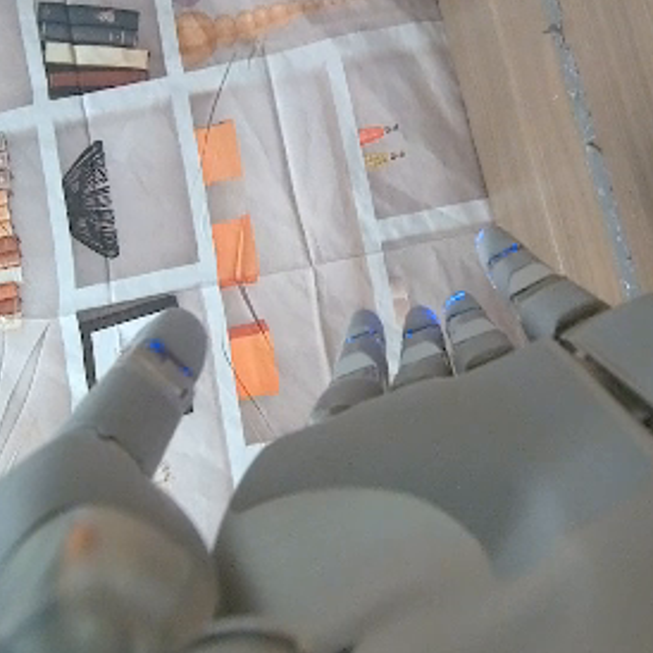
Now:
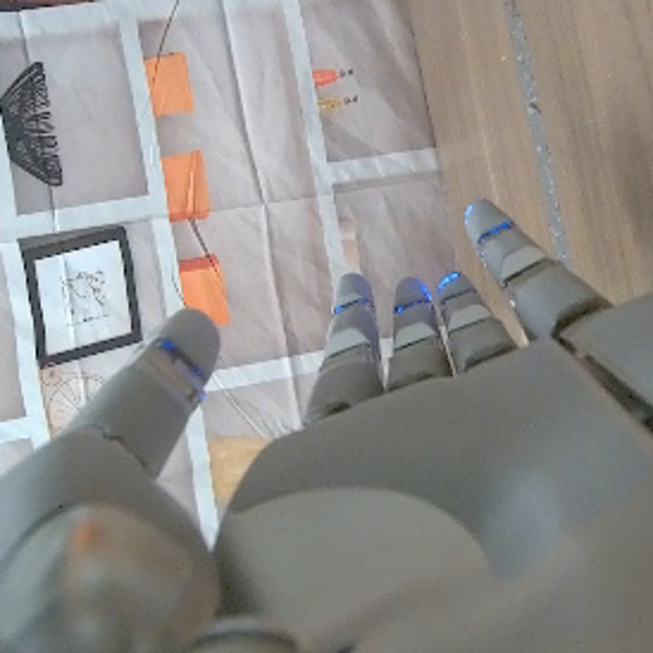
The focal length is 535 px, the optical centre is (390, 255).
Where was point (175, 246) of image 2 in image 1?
[224, 313]
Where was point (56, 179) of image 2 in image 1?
[112, 252]
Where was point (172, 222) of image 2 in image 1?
[222, 289]
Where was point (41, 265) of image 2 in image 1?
[97, 337]
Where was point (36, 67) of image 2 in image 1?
[96, 146]
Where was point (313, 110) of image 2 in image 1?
[360, 168]
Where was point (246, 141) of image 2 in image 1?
[294, 203]
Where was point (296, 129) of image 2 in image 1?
[343, 188]
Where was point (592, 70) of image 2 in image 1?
out of view
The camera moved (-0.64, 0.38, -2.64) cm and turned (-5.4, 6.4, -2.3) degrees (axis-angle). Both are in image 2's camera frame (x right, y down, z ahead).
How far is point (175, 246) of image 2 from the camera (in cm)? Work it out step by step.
Same point in image 1: (224, 313)
Lens distortion: small
Without the rotation = (224, 313) rotated by (5.4, -6.4, 2.3) degrees = (156, 256)
Disparity in x = 156 - 175 = -19 px
Pixels from centre = 156 - 390 = -234 px
Depth = (focal length · move right - pixels from centre · move ahead) / disparity = (535 · (-0.64) - (-234) · (-2.64)) / (-19) = (-342.4 - 617.76) / (-19) = -960.16 / (-19) = 50.5 cm
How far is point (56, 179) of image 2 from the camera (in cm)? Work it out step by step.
Same point in image 1: (112, 252)
Lens distortion: small
Without the rotation = (112, 252) rotated by (5.4, -6.4, 2.3) degrees = (30, 186)
Disparity in x = 30 - 56 = -26 px
Pixels from centre = 30 - 390 = -360 px
Depth = (focal length · move right - pixels from centre · move ahead) / disparity = (535 · (-0.64) - (-360) · (-2.64)) / (-26) = (-342.4 - 950.4) / (-26) = -1292.8 / (-26) = 49.7 cm
